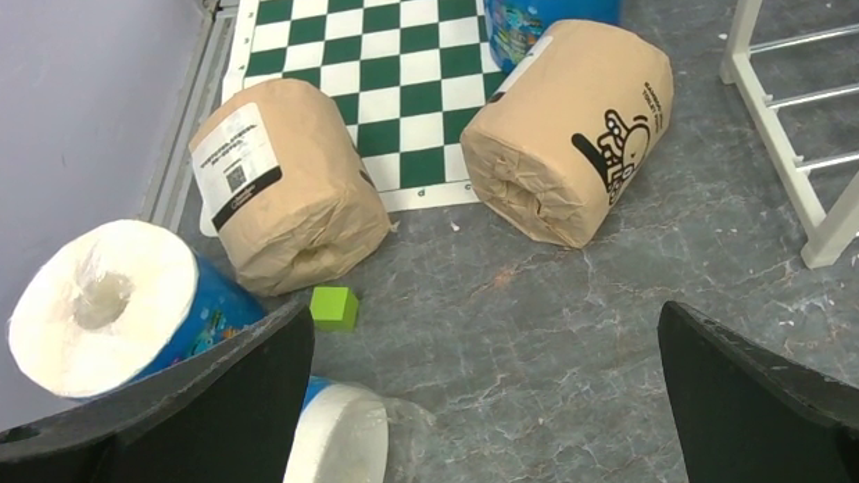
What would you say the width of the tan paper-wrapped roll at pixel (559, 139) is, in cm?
approximately 10.3 cm
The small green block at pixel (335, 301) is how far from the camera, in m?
approximately 0.411 m
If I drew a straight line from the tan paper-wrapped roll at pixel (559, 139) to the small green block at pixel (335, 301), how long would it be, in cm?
approximately 18.7 cm
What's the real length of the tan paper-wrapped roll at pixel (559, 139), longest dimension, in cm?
approximately 15.0 cm
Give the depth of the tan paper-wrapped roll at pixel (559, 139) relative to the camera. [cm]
approximately 36.1 cm
